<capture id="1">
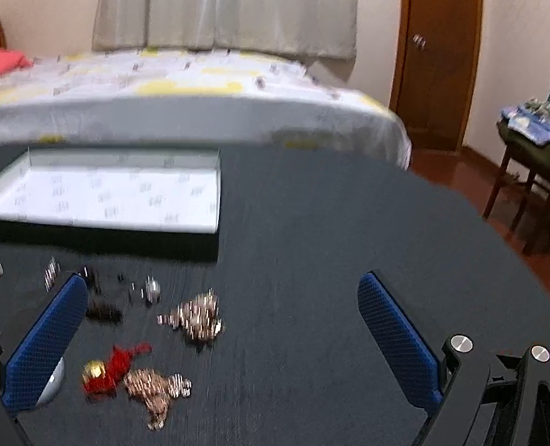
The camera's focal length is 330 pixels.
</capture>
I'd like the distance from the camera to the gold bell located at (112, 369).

0.192 meters

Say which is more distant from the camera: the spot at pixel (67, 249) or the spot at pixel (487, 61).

the spot at pixel (487, 61)

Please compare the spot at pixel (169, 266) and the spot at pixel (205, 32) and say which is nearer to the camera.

the spot at pixel (169, 266)

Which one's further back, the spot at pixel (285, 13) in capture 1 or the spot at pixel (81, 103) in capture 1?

the spot at pixel (285, 13) in capture 1

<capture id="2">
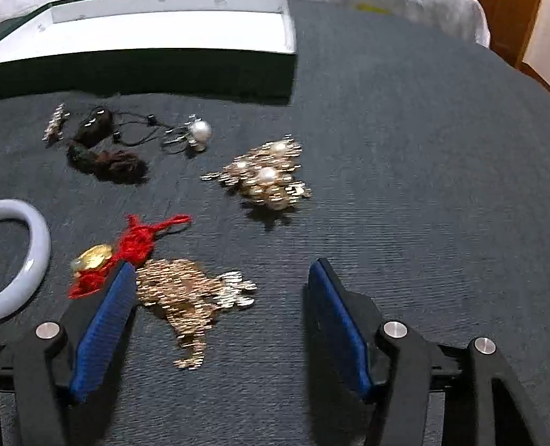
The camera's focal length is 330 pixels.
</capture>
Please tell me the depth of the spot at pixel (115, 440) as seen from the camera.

0.086 meters

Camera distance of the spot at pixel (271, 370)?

0.112 meters

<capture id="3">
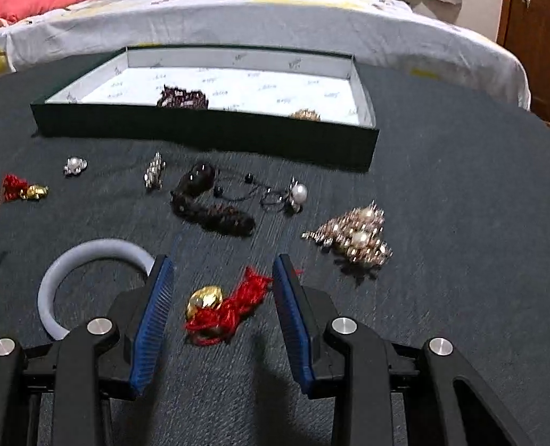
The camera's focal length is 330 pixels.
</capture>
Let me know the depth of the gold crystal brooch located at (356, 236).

0.175 meters

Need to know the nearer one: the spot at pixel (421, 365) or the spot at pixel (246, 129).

the spot at pixel (421, 365)

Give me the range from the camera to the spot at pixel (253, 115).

0.231 meters

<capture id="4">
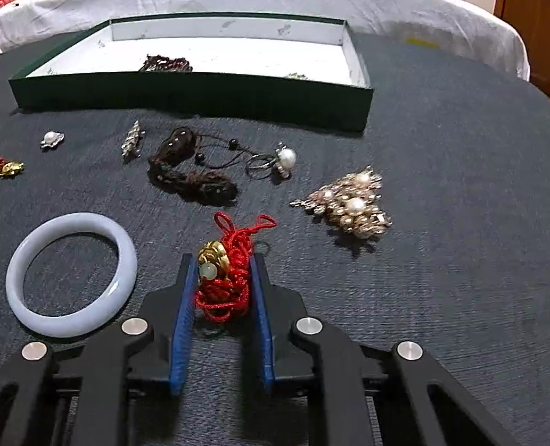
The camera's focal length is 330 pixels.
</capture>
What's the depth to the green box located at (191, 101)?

0.223 meters

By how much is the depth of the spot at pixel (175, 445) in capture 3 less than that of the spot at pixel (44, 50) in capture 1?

1.509 meters

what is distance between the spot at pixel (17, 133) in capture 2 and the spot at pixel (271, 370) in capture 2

0.223 meters

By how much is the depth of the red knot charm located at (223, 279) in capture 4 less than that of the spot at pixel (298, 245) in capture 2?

0.026 meters

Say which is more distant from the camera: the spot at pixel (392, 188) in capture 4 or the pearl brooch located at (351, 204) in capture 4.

the spot at pixel (392, 188) in capture 4

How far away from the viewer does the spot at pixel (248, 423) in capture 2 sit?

0.099 meters

